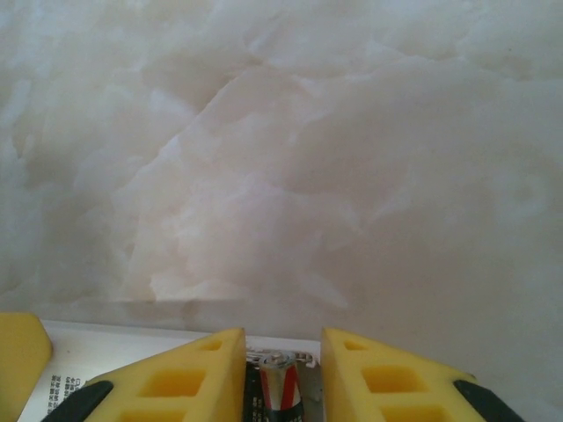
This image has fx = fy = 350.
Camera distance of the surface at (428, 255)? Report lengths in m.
0.103 m
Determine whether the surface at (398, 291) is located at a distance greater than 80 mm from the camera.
yep
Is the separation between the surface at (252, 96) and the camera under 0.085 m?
nope
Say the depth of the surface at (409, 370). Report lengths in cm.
6.9 cm
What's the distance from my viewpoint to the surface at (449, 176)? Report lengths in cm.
10.6 cm
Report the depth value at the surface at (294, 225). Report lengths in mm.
117 mm
